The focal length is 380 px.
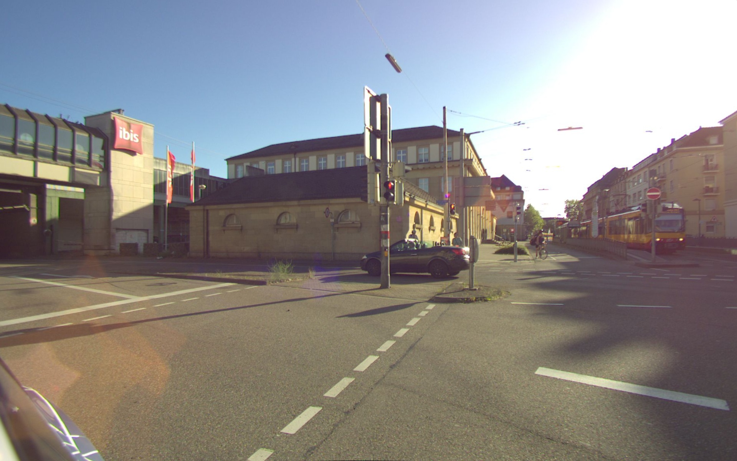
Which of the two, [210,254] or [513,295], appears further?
[210,254]

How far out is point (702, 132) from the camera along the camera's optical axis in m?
62.1

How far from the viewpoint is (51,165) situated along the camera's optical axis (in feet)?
89.5

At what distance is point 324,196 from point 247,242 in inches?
250

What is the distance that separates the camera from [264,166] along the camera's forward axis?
56756 millimetres

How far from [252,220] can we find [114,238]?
46.9ft

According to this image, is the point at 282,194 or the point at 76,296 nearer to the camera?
the point at 76,296

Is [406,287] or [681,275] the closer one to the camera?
[406,287]

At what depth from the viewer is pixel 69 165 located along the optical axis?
28.3 meters

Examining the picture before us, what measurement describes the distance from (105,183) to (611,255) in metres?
37.1

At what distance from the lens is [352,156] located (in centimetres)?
5135

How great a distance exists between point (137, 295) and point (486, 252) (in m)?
10.00

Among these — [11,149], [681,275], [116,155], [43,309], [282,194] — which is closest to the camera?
[43,309]

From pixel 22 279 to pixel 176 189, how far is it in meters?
33.0

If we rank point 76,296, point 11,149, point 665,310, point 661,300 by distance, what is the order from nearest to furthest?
point 665,310 → point 661,300 → point 76,296 → point 11,149

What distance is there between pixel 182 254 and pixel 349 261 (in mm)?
13350

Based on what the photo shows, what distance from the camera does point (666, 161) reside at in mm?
64604

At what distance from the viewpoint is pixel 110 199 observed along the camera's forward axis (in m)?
30.8

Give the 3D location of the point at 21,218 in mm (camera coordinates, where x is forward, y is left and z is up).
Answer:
(32815, 29217, 858)

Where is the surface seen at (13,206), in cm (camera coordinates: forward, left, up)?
(3330, 3035, 193)

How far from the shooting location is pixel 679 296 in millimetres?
8156

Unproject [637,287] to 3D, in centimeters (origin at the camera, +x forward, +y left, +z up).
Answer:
(960, -688, -143)

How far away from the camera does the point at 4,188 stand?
31.3m
